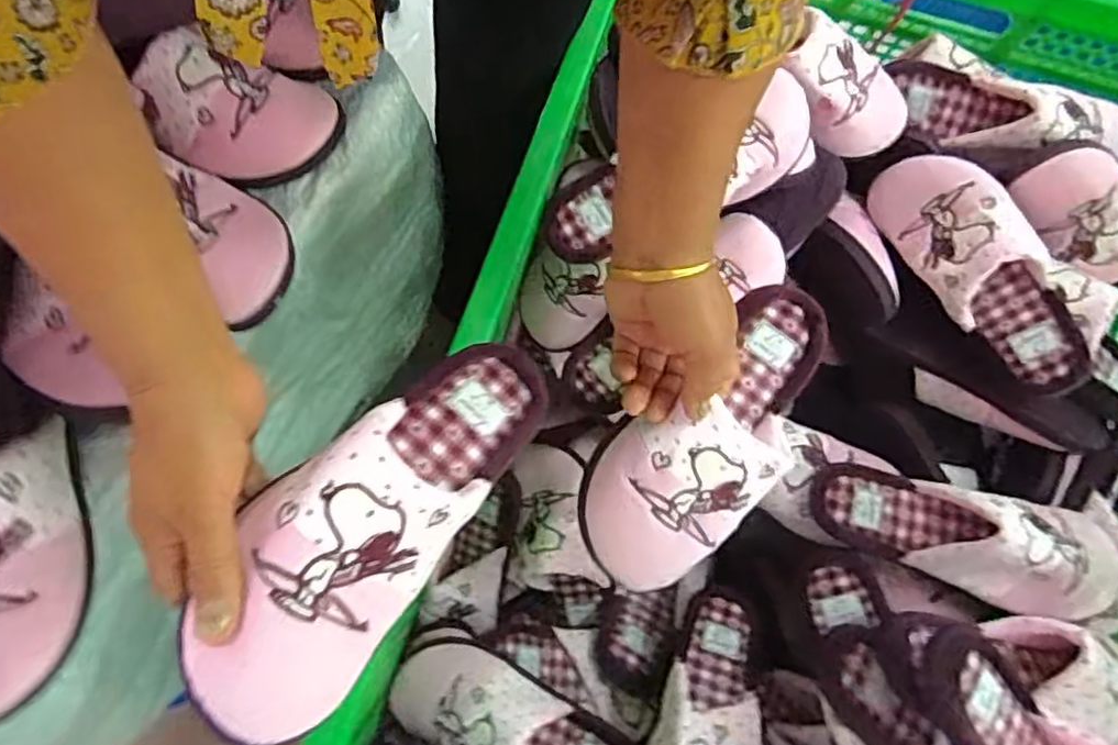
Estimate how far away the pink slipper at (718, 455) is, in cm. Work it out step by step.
Opposite edges: (824, 320), (591, 558)
True span across the view ≈ 23.4 cm
Apparent span = √((824 - 591)² + (558 - 320)²) = 333 px
Focal length ≈ 690 px
Distance from the camera = focal length · true span / apparent span = 690 · 23.4 / 333 = 48.5 cm
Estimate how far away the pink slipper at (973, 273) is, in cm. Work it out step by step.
Opposite edges: (891, 163), (1087, 380)
True span across the view ≈ 26.8 cm
Apparent span = √((1087 - 891)² + (380 - 163)²) = 292 px
Distance from the camera = focal length · true span / apparent span = 690 · 26.8 / 292 = 63.3 cm
